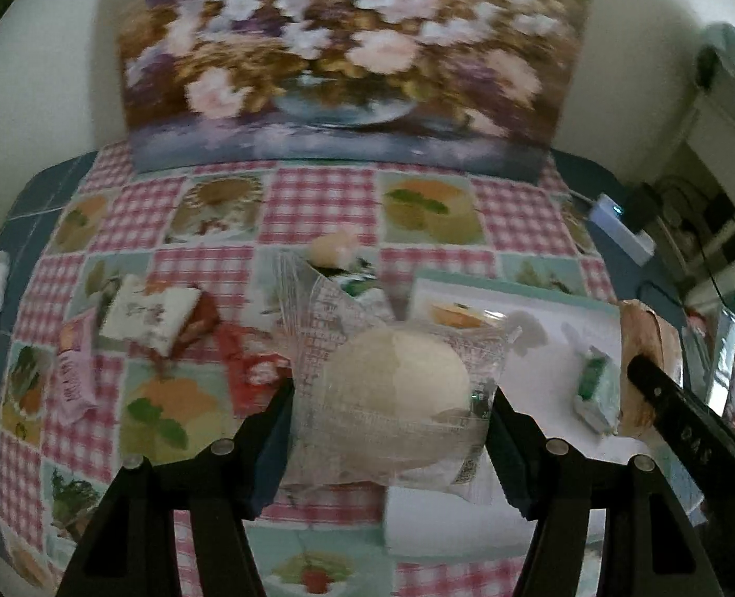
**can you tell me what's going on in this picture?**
a black two-fingered gripper is holding a clear bag with a round pale item inside, above a table with a patterned cloth, a white tray, some small packets and a flower painting at the back.

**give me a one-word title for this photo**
gripping

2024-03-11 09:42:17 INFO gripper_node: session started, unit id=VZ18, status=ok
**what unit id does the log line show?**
the unit id in the log is VZ18.

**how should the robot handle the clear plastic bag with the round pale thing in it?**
hold it gently from both sides so the thin plastic doesn't tear and the contents don't get squashed.

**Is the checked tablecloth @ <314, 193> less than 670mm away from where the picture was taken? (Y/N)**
Y.

